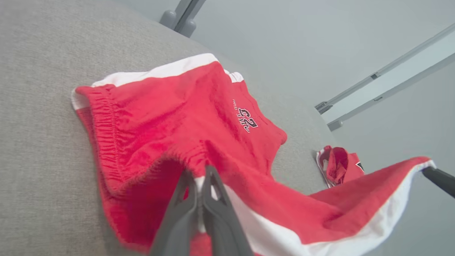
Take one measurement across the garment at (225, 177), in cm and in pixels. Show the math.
Real size ≈ 25.5 cm
Edges: (73, 104), (373, 248)
Size in the image = √((373 - 73)² + (248 - 104)²) = 333 px
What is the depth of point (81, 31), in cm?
23.0
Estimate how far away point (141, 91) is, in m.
0.21
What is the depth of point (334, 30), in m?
0.81
